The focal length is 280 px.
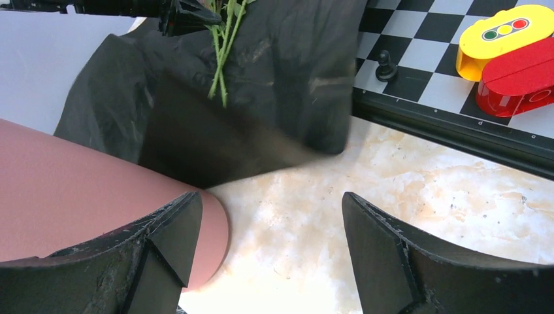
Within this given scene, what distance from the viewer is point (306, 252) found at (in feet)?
0.962

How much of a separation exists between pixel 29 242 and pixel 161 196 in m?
0.098

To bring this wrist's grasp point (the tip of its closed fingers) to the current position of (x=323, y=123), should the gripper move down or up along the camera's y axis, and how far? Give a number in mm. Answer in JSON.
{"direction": "up", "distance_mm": 60}

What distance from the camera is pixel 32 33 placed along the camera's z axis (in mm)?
590

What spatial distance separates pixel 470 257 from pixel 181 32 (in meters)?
0.524

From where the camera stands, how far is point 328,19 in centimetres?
30.3

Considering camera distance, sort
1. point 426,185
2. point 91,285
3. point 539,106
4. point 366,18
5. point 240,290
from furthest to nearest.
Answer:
point 366,18
point 240,290
point 426,185
point 539,106
point 91,285

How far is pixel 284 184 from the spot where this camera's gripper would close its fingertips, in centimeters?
18.7

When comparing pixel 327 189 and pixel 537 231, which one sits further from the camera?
pixel 327 189

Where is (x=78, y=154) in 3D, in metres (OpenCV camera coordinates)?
(-0.149, -0.004, 0.209)

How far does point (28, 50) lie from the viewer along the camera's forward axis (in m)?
0.592

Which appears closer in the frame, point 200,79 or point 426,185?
point 426,185

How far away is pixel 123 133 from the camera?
0.508 m

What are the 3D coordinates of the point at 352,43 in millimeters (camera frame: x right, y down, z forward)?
(75, -115, 280)

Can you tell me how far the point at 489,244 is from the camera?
23.1 centimetres

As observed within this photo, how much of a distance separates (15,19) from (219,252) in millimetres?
654

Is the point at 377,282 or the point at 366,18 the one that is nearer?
the point at 377,282

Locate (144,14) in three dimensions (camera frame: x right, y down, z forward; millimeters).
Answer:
(-211, -228, 443)

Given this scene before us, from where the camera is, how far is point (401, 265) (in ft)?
0.259

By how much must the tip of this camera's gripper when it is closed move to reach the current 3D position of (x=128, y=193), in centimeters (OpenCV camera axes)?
(-11.7, 0.8, 8.0)

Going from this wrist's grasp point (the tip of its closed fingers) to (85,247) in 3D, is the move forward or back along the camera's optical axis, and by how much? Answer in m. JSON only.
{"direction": "back", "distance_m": 0.071}

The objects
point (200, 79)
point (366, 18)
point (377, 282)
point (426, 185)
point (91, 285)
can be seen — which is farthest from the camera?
point (200, 79)

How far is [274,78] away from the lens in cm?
39.8

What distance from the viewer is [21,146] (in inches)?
6.88

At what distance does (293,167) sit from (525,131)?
21.5 cm

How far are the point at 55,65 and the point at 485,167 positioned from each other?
82.0 centimetres

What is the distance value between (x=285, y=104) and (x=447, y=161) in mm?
194
